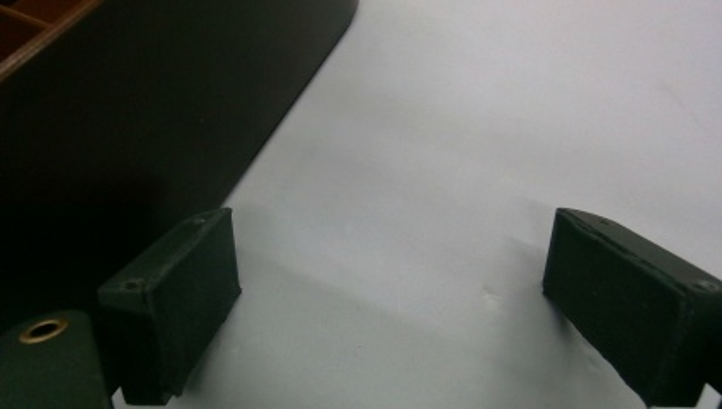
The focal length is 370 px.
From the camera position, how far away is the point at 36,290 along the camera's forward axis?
82 millimetres

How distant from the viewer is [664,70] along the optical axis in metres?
0.179

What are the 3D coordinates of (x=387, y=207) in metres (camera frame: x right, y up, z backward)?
(0.011, -0.001, -0.146)

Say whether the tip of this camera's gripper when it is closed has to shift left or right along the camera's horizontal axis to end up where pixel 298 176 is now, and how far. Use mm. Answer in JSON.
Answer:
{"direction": "left", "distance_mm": 34}

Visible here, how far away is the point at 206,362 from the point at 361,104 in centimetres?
12.2

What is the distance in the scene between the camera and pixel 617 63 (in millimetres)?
182

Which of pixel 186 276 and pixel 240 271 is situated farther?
pixel 240 271

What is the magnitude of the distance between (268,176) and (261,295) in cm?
5.0

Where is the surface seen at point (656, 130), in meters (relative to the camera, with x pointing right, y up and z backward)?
(0.130, 0.032, -0.162)

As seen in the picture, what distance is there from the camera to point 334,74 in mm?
183

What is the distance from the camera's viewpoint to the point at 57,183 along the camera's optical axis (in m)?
0.081

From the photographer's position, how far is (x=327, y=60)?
18.8cm

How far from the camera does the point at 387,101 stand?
174mm

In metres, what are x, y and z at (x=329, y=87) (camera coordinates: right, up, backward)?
(-0.015, 0.056, -0.178)

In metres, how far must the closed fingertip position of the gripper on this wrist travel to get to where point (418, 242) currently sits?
0.030

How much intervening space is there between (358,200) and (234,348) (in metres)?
0.069

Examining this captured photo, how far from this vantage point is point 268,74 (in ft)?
0.471

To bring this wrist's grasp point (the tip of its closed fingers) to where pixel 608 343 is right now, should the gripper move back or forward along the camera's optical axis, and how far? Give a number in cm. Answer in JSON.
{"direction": "back", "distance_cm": 3.3}

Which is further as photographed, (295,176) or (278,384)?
(295,176)

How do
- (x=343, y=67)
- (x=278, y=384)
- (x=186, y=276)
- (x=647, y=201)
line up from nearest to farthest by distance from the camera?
(x=186, y=276) < (x=278, y=384) < (x=647, y=201) < (x=343, y=67)

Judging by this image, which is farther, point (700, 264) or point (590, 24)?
point (590, 24)

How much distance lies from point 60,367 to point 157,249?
28mm

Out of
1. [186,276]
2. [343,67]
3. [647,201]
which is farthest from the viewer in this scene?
[343,67]

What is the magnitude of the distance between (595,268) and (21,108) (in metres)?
0.122

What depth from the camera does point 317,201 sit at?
0.485 feet

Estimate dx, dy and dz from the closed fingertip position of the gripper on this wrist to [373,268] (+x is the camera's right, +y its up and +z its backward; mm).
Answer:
(-4, -17, -22)

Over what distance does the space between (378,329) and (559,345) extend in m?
0.059
